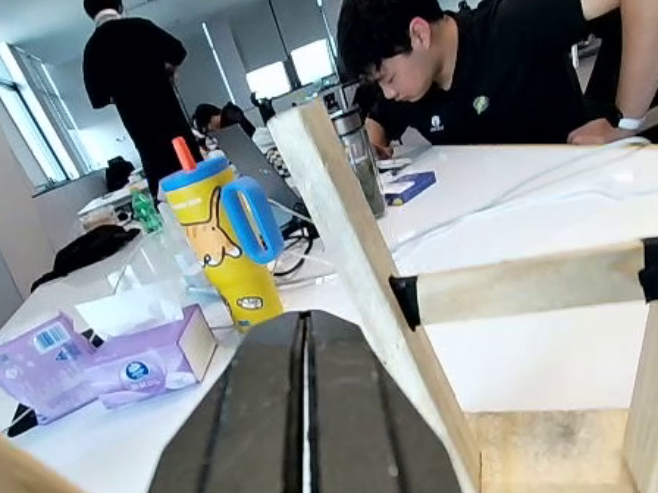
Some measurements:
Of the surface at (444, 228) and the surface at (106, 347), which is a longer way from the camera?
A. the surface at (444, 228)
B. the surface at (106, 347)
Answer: A.
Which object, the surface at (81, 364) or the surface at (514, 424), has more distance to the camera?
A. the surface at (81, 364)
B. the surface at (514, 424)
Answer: A.
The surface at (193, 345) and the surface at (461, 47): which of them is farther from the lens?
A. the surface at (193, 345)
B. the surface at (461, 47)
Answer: B.
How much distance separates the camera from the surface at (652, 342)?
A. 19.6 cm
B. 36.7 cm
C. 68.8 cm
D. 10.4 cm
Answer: A.
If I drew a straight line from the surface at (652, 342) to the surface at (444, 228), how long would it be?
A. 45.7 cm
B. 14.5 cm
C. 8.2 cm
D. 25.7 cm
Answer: A.
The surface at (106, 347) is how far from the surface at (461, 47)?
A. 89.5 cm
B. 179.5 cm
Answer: A.
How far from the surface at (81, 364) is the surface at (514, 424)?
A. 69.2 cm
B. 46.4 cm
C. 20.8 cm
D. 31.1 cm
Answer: B.
